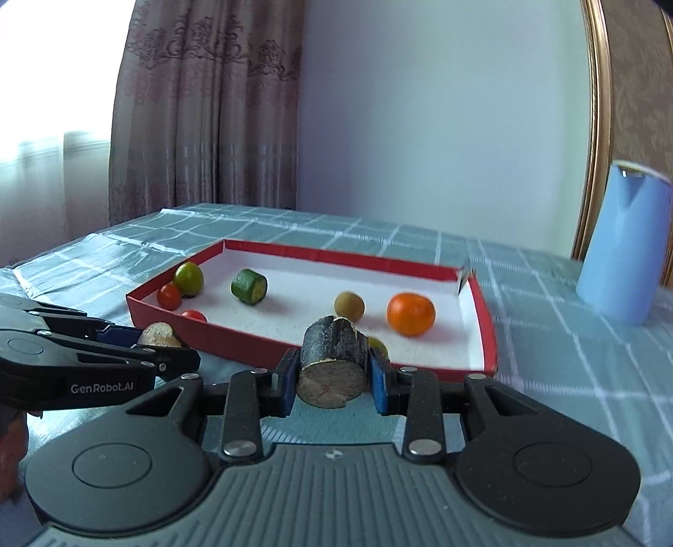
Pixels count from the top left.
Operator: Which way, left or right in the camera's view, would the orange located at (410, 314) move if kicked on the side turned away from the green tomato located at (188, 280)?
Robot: Left
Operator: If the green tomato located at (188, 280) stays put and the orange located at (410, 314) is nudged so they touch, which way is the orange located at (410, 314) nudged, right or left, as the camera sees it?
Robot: Left
